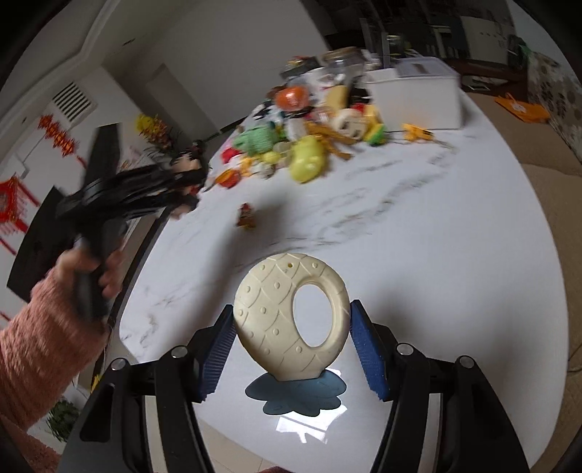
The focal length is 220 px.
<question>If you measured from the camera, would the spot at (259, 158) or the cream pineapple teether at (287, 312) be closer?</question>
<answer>Looks like the cream pineapple teether at (287, 312).</answer>
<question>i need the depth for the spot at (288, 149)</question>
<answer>372 millimeters.</answer>
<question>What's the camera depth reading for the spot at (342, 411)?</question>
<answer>159 millimeters from the camera.</answer>
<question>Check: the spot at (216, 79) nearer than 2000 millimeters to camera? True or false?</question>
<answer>false</answer>
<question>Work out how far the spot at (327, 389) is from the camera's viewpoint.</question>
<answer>About 93 millimeters.</answer>
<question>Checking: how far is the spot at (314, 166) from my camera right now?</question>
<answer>Its depth is about 335 millimeters.</answer>
